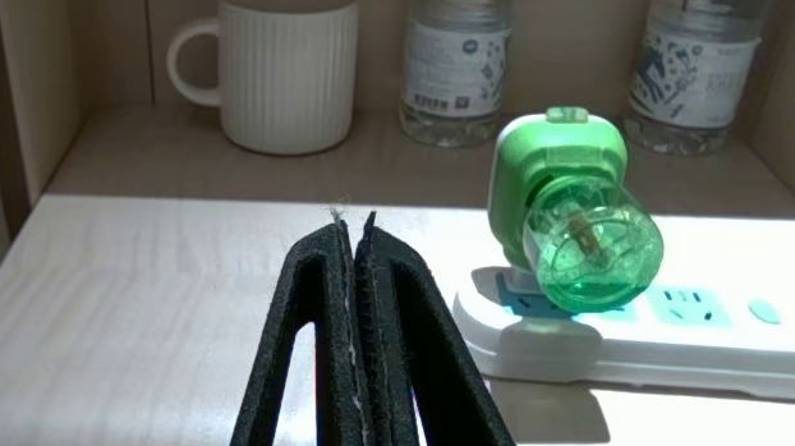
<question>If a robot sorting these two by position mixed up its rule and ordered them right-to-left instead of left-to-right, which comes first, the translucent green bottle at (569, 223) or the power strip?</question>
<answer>the power strip</answer>
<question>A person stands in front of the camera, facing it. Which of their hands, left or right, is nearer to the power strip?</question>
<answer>left</answer>
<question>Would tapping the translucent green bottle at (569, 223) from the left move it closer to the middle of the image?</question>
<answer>no</answer>
